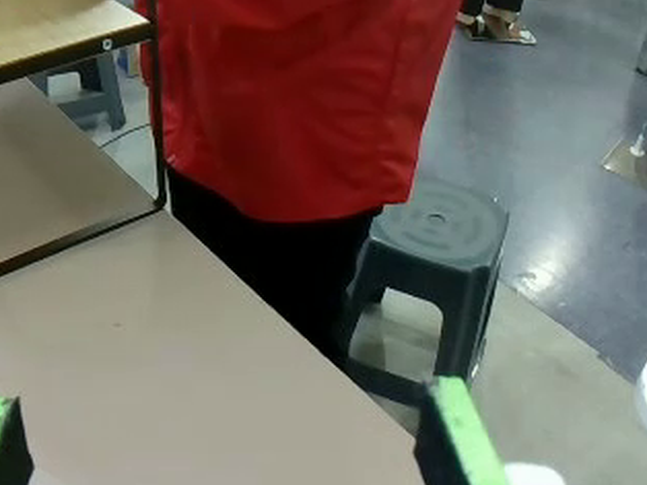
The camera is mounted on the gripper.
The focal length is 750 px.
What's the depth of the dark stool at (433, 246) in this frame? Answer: 127 cm
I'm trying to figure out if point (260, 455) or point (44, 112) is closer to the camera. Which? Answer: Point (260, 455)
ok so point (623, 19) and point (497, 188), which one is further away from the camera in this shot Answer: Point (623, 19)
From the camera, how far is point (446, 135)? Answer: 235 cm
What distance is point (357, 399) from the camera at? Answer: 46 cm
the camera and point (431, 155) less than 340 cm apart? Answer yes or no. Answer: Yes
